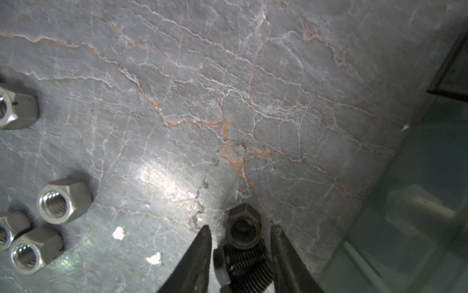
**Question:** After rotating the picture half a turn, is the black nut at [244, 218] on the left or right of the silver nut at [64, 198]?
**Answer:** left

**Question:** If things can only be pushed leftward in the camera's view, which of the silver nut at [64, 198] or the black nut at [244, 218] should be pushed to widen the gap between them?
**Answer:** the silver nut

